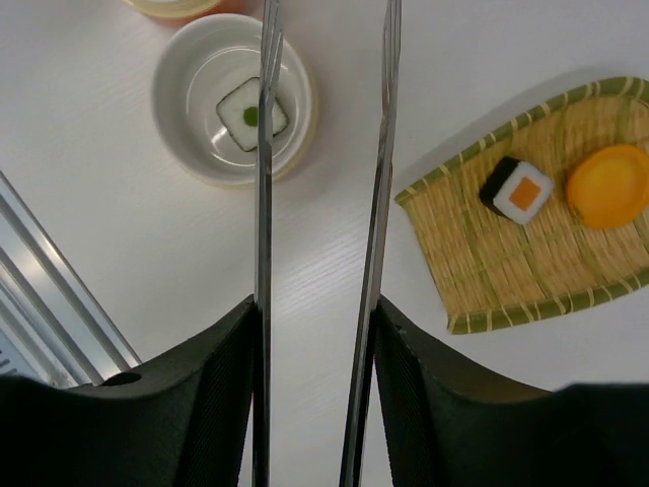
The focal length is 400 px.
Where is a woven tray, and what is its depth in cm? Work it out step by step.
Location: (503, 274)
Edge pixels: (514, 120), (589, 306)
Size in the image = √((589 − 514)² + (306 − 120)²) = 201 px
True size ≈ 16.1 cm
Depth = focal length × true size ÷ size in the image = 400 × 16.1 ÷ 201 = 32.0 cm
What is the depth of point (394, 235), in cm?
34.0
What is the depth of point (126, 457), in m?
0.051
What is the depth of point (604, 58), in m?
0.305
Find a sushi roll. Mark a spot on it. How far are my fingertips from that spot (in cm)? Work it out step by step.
Where the fingertips would meet: at (314, 301), depth ≈ 14.9 cm
Sushi roll: at (517, 188), depth ≈ 29.3 cm
Forward = object depth − fingertip depth = 29.3 − 14.9 = 14.4 cm
Right of the fingertips ≈ 14.7 cm
Down from the fingertips ≈ -6.4 cm
Distance = √(forward² + right² + down²) = √(14.4² + 14.7² + (-6.4)²) = 21.6 cm
